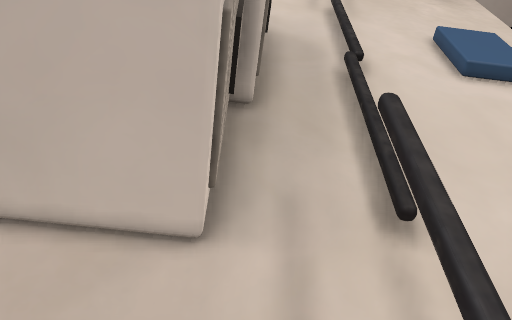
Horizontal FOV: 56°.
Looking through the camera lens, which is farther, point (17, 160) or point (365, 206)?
point (365, 206)

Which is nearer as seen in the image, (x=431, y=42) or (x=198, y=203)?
(x=198, y=203)

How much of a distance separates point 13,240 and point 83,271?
11.4cm

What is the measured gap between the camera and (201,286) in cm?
62.4

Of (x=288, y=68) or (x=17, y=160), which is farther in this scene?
(x=288, y=68)

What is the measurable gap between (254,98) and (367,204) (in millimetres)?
398

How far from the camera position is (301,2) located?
70.38 inches

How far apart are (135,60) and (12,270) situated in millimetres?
311

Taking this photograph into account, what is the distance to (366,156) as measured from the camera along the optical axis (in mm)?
939

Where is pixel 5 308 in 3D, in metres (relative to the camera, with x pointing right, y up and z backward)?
(-0.291, -0.172, -0.562)

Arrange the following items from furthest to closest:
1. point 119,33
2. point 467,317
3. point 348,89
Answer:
point 348,89, point 119,33, point 467,317

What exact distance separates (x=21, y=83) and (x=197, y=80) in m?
0.204

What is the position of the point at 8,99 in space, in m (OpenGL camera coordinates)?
(-0.292, 0.071, -0.571)

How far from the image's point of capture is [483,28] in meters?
1.792

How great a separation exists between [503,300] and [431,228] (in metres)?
0.302

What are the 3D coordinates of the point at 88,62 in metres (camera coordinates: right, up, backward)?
(-0.188, 0.109, -0.543)

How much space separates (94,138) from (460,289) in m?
0.439

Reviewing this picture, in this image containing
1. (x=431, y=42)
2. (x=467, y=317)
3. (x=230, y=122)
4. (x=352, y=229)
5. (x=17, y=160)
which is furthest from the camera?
(x=431, y=42)

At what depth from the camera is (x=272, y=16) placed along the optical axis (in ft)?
5.266

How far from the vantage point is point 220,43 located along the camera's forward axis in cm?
58.7

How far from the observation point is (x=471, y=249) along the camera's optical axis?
0.419 metres

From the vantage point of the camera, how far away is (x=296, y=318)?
0.600m

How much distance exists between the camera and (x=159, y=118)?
0.580 meters
